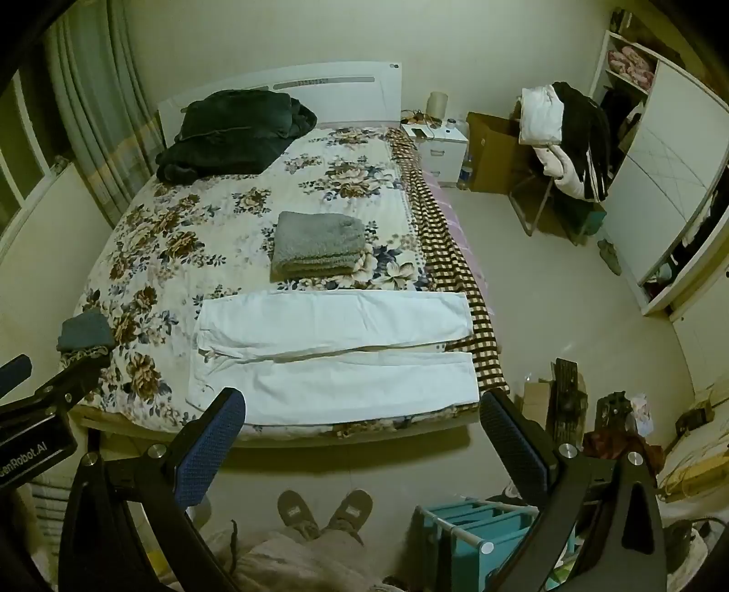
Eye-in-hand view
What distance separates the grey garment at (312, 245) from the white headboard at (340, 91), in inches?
58.9

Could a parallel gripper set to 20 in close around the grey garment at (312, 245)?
yes

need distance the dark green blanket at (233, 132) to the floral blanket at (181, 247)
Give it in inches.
30.6

